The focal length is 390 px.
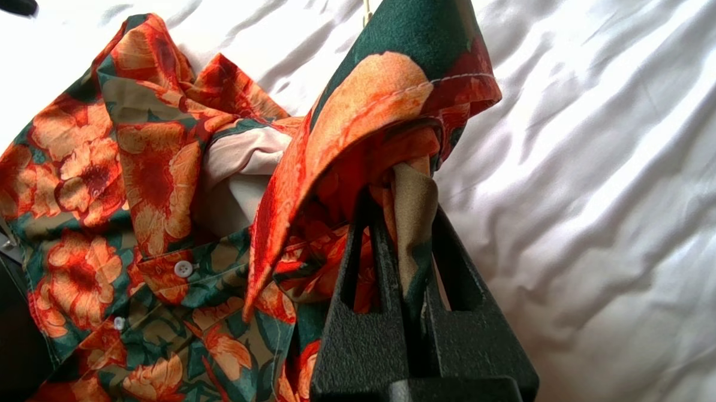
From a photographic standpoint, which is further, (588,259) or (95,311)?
(95,311)

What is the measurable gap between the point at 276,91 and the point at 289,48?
0.144 ft

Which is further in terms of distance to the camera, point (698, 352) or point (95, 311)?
point (95, 311)

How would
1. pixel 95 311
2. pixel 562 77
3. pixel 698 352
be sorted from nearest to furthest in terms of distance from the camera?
pixel 698 352
pixel 562 77
pixel 95 311

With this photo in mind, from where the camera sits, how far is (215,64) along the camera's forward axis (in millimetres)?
364

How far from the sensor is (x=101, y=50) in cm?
42.7

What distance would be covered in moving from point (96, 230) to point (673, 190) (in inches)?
19.95

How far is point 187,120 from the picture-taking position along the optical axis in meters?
0.302

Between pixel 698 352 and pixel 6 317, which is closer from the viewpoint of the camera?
pixel 698 352

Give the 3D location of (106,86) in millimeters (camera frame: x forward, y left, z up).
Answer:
(315, 202, 92)

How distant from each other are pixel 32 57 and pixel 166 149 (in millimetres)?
299

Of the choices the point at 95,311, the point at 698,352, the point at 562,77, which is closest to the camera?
the point at 698,352

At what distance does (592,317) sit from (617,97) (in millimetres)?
167

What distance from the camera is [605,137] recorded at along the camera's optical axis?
29.0 centimetres

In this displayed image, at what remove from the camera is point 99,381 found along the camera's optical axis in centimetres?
37.0

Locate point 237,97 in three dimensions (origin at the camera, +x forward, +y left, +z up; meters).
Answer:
(0.370, 0.114, 0.098)

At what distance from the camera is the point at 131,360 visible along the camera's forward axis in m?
0.362

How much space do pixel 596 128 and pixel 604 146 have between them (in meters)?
0.015

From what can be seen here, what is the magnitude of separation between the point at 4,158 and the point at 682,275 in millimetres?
631

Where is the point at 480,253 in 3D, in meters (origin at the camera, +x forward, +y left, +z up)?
(0.301, -0.096, -0.041)

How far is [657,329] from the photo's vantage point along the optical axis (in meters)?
0.261

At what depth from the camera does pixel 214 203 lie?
0.304 metres

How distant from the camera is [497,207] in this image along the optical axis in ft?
0.997
